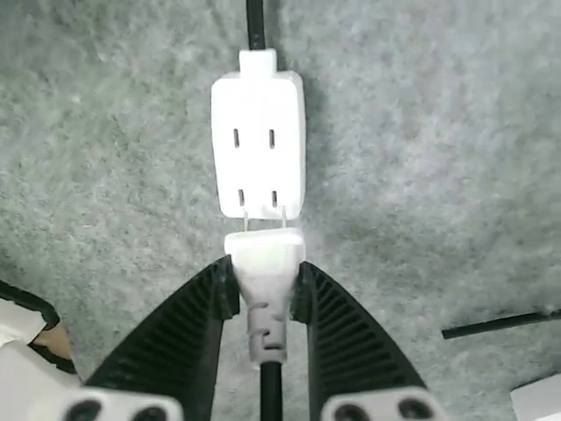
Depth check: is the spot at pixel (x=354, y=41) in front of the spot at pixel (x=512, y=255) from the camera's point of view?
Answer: Yes.
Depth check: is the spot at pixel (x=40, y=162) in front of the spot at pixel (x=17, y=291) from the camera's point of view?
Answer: Yes.
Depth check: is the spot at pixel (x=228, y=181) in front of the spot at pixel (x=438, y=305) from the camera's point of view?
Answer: Yes.
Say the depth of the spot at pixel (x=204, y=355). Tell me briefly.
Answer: Roughly 0.092 m from the viewpoint.
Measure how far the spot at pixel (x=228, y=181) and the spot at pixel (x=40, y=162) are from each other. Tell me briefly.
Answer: It's about 0.091 m.
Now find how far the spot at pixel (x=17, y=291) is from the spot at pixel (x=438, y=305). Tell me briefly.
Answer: Best guess: 0.219 m.
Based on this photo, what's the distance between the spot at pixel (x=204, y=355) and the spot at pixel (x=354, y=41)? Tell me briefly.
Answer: Close to 0.102 m.
